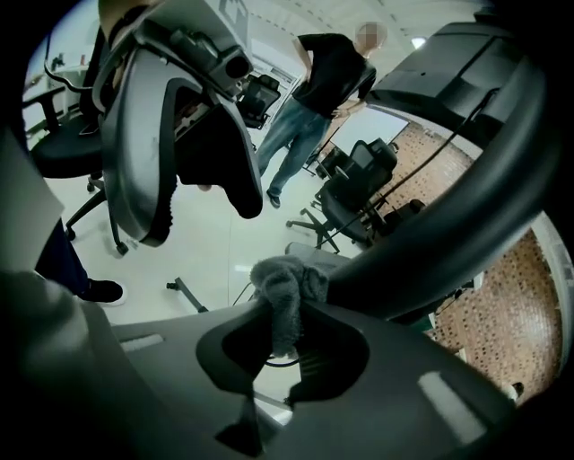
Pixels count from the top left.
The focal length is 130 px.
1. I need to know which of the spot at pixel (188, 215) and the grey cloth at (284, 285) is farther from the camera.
The spot at pixel (188, 215).
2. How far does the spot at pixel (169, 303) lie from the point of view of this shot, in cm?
Roughly 47.7 cm.
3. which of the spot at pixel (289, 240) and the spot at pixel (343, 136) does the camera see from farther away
The spot at pixel (343, 136).
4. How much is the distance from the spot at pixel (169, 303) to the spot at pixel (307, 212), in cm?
Roughly 147.8 cm.
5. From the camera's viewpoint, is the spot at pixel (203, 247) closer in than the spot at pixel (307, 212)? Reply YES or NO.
YES.
